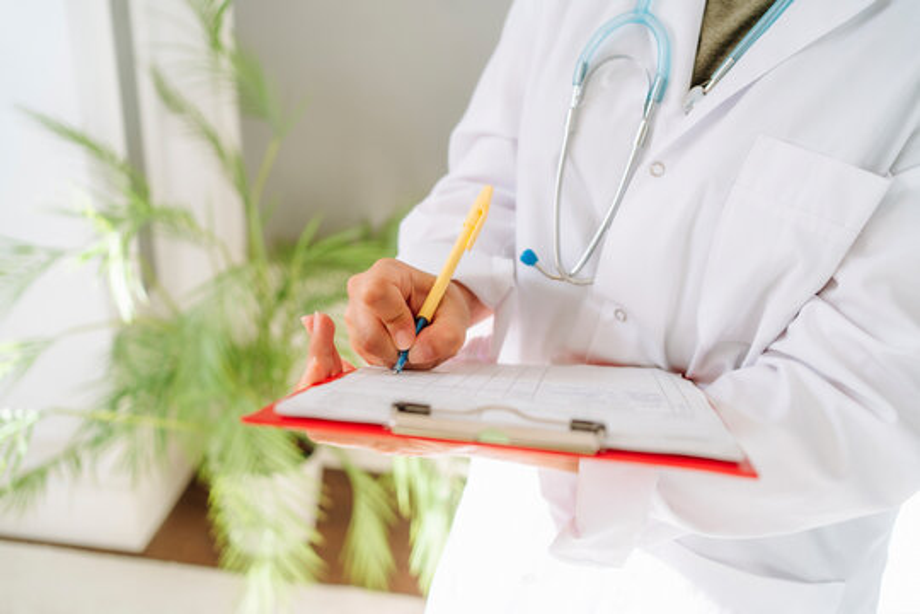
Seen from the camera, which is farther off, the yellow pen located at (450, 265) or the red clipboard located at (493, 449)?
The yellow pen

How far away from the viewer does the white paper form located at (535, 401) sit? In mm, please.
Roughly 322 millimetres

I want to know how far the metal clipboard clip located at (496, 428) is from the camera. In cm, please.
Roughly 28.4 centimetres

